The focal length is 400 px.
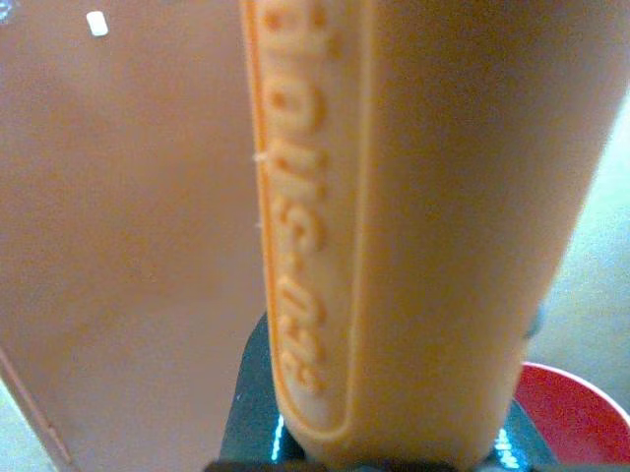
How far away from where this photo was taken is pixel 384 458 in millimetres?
62

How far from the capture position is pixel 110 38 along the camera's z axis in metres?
0.537

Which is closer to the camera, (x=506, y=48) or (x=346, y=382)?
(x=506, y=48)

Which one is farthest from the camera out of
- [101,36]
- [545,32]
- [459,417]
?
[101,36]

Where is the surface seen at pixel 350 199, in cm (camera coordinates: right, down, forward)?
(0.4, -0.4, 4.9)

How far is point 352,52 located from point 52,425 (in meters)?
1.062

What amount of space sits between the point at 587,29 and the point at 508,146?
0.041ft

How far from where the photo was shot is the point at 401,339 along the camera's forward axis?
53mm

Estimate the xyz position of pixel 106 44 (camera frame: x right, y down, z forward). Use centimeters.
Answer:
(-28.8, -25.9, 53.9)

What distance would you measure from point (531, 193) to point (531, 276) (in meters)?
0.012

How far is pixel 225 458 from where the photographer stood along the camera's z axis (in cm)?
6.3

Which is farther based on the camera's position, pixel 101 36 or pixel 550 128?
pixel 101 36

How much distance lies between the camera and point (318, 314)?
58 mm

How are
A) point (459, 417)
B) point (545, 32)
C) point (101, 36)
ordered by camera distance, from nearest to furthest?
point (545, 32) → point (459, 417) → point (101, 36)

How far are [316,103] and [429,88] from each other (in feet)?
0.043

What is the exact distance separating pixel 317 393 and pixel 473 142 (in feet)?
0.145

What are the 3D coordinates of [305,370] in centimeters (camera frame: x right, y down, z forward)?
(-0.2, 2.1, 6.4)

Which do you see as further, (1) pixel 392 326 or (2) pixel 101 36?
(2) pixel 101 36

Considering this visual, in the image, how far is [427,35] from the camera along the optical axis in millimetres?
38

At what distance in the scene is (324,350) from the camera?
0.197ft

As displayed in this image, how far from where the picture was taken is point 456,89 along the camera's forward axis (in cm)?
4.0

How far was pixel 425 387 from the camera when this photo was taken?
5.5cm
